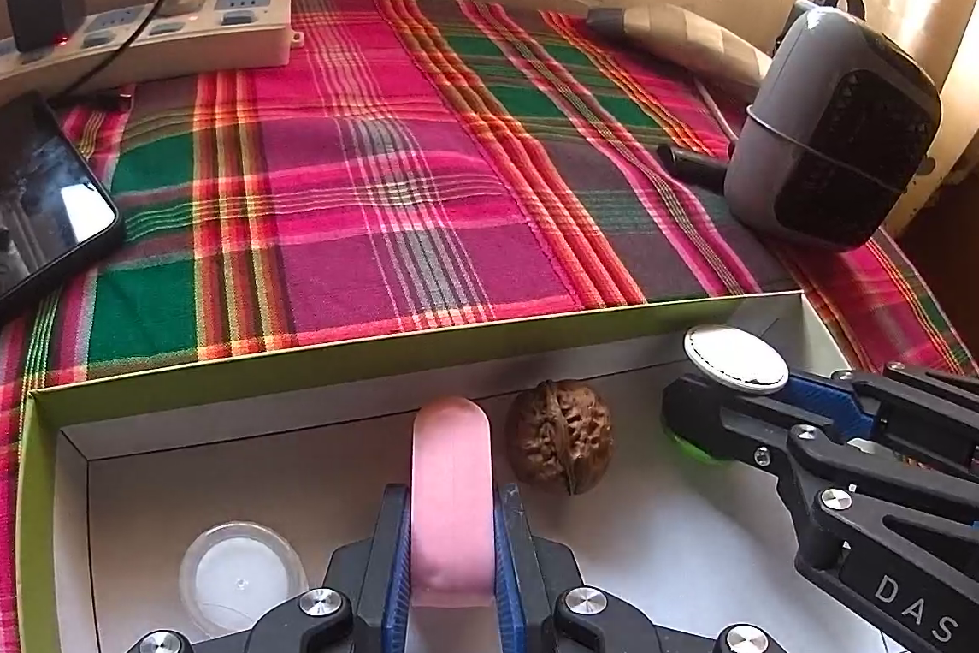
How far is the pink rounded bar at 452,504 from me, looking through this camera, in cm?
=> 10.9 cm
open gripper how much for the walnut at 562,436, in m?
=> 0.027 m
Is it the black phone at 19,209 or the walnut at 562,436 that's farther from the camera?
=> the black phone
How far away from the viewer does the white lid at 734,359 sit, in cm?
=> 13.6 cm
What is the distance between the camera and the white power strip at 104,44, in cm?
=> 19.8 cm
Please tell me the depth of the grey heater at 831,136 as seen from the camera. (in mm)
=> 180 mm
